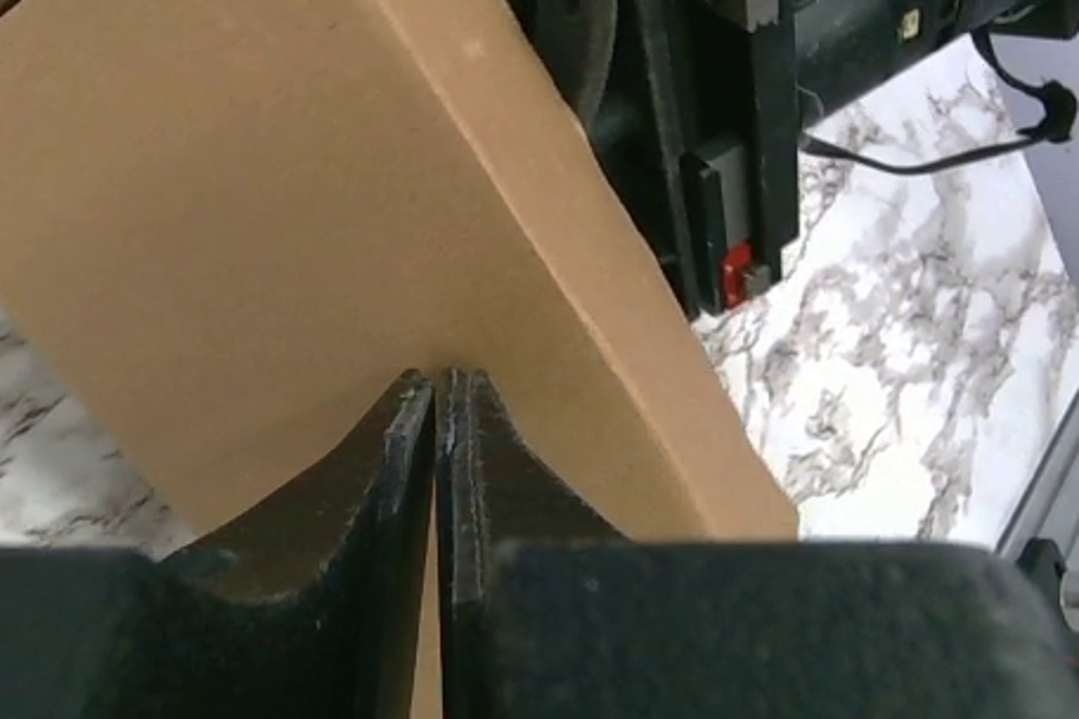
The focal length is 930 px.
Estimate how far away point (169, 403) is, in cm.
15.4
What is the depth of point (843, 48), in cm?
19.3
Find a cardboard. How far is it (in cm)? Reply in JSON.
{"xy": [242, 135], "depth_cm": 13.4}
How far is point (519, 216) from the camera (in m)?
0.139
